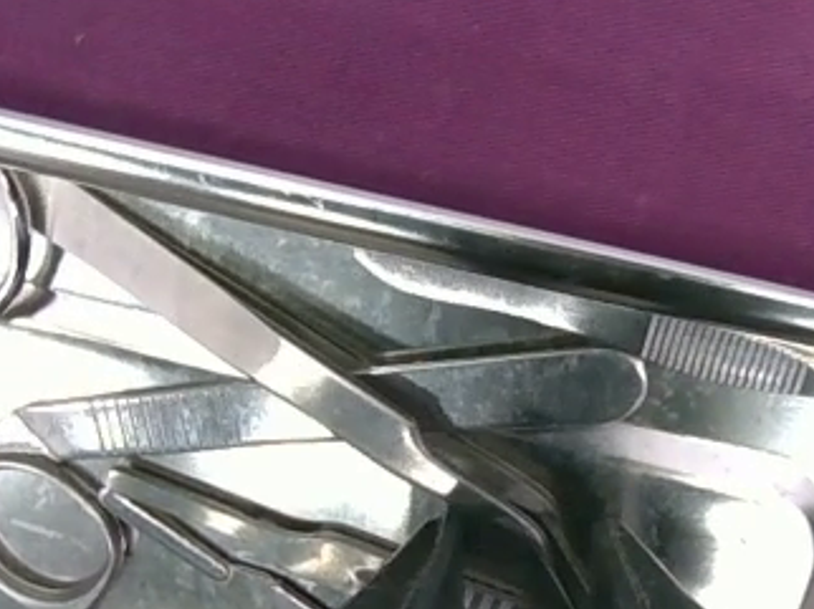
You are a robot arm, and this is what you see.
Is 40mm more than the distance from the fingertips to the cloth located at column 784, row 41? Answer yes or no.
No
